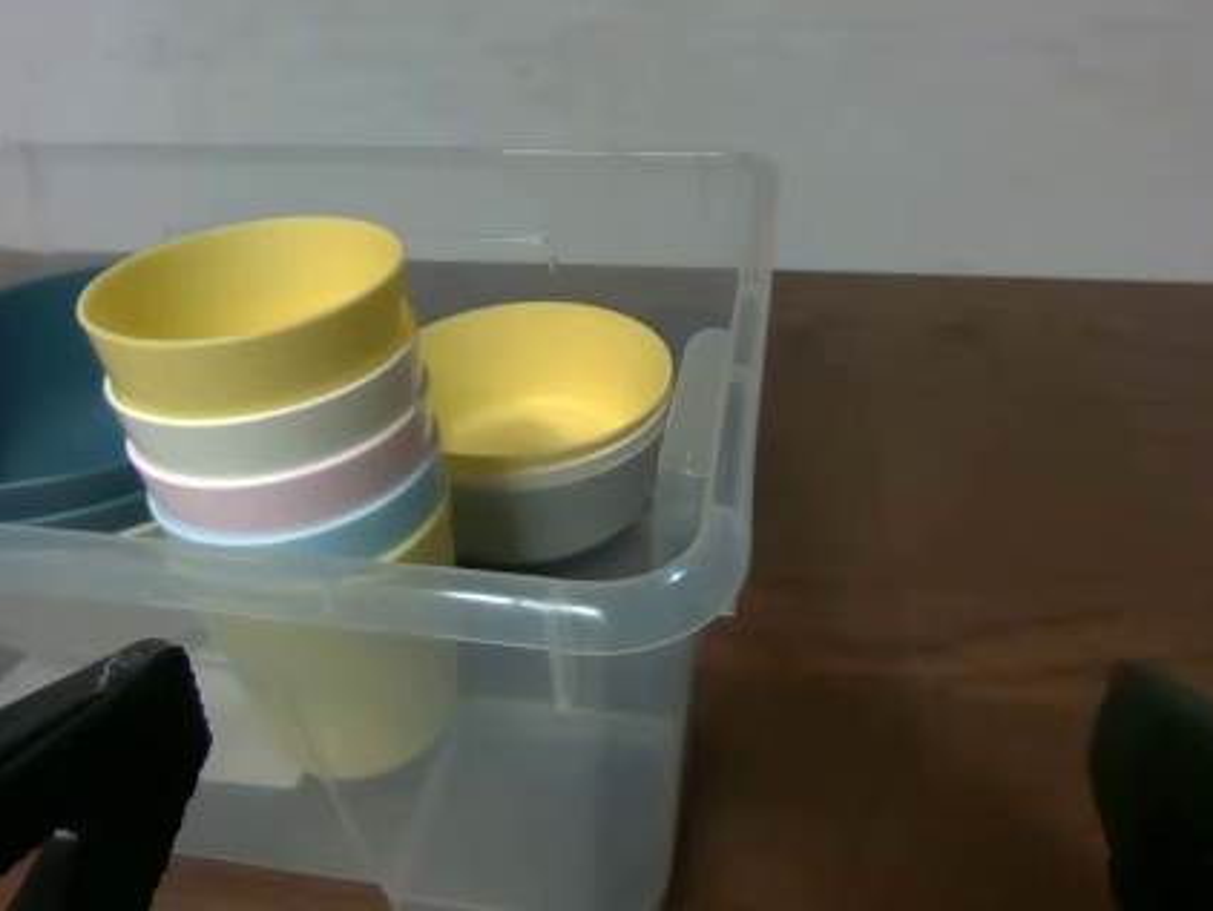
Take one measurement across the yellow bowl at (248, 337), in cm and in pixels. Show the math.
Physical span: about 6.4 cm
Edges: (97, 348), (401, 287)
Span in the image = sqrt((401 - 97)^2 + (348 - 287)^2) = 310 px
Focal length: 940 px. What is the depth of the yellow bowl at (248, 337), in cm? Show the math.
Distance from the camera = focal length * physical span / span in the image = 940 * 6.4 / 310 = 19.4 cm
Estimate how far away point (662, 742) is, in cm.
21.2
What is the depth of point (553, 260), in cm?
41.0
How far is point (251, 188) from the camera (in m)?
0.417
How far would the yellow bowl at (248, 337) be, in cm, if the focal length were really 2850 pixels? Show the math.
Distance from the camera = focal length * physical span / span in the image = 2850 * 6.4 / 310 = 58.8 cm
